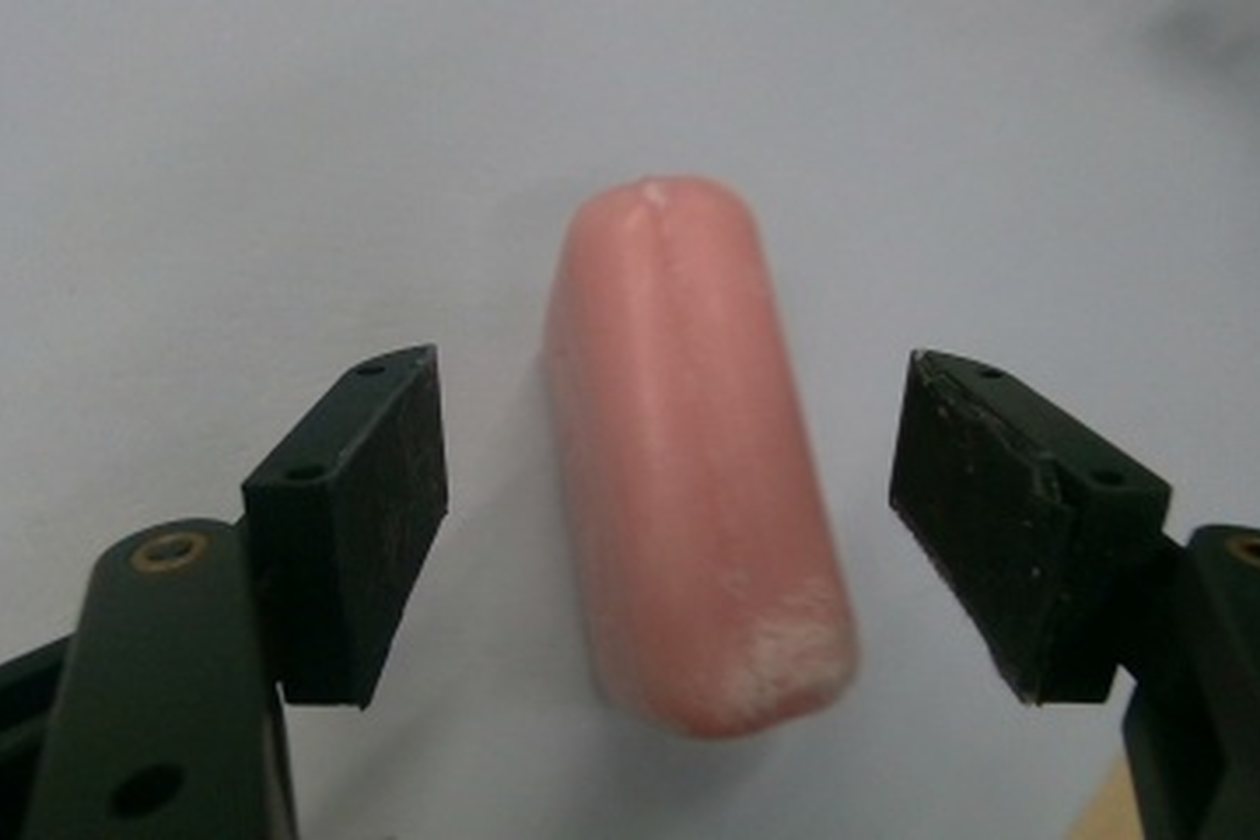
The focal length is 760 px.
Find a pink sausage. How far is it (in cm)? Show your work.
Pixel: (712, 586)
Opposite edges: (613, 191), (745, 728)
Span in the image = √((745 - 613)² + (728 - 191)²) = 553 px
Real span ≈ 7.3 cm
Depth = focal length · real span / span in the image = 760 · 7.3 / 553 = 10.0 cm
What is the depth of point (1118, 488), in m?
0.071
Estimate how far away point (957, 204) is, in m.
0.182
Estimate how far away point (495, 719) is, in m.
0.135
